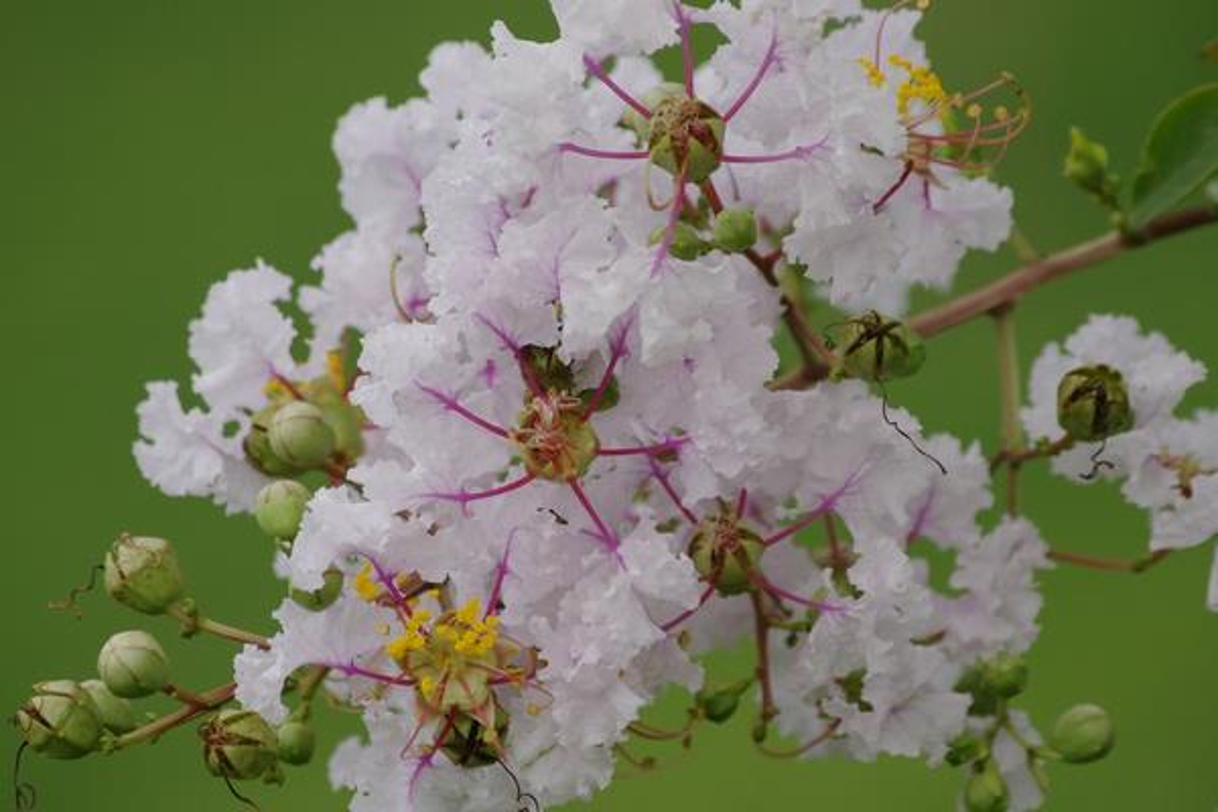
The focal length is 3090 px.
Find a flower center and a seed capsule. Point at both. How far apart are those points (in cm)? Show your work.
Flower center: at (453, 656), depth ≈ 33.6 cm
Seed capsule: at (877, 348), depth ≈ 34.4 cm
Offset in the image plane ≈ 5.8 cm
Depth offset = 34.4 - 33.6 = 0.8 cm
Total distance = sqrt(offset in the image plane^2 + depth offset^2) = sqrt(5.8^2 + 0.8^2) = 5.9 cm
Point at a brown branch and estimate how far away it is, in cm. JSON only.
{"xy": [1056, 268], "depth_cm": 38.3}
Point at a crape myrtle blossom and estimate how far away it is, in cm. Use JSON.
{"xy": [1149, 435], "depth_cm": 36.9}
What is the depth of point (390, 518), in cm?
33.2
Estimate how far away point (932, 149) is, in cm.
35.9
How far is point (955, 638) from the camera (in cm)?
37.2
